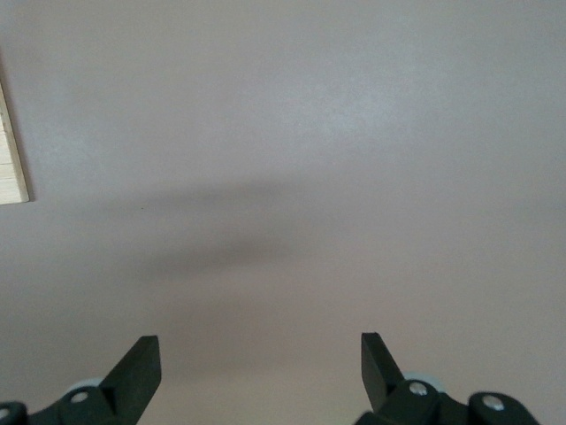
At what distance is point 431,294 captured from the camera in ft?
1.88

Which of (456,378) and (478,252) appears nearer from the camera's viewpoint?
(478,252)

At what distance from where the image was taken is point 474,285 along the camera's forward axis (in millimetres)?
568

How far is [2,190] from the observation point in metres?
0.54

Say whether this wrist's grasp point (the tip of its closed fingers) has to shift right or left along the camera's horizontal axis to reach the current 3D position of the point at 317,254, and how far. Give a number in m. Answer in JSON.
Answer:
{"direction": "right", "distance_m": 0.065}

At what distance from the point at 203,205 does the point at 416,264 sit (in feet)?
1.19

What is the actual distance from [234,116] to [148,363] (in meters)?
0.44

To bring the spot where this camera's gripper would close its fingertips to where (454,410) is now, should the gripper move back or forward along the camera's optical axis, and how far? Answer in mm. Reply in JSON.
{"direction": "back", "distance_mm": 63}

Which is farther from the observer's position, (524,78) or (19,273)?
(19,273)

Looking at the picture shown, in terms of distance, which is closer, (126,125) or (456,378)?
(126,125)

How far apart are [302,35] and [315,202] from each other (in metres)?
0.25

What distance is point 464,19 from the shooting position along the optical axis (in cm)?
48.3

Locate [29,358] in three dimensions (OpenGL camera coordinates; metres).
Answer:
(-0.467, -0.264, -0.620)

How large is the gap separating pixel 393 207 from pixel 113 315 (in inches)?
20.24

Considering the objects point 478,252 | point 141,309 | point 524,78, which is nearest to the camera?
point 524,78

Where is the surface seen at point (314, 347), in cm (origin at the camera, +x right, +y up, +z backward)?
(5.1, -23.5, -60.0)

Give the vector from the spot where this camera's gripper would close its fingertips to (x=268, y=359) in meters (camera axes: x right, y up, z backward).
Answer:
(-0.019, -0.199, -0.444)

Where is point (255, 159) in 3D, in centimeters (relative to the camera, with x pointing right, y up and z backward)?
(-4.7, 8.4, -53.5)

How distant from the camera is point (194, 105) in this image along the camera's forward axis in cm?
52.0

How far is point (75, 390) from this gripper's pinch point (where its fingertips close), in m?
0.08

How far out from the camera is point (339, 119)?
20.39 inches

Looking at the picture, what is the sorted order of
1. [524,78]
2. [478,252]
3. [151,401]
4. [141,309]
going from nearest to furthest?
[524,78] < [478,252] < [141,309] < [151,401]

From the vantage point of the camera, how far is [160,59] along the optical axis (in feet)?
1.66

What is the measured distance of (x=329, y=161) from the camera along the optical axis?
53.2 cm

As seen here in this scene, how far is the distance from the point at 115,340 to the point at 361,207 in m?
0.49

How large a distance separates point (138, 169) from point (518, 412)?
55.4 cm

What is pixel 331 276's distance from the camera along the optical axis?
0.57 m
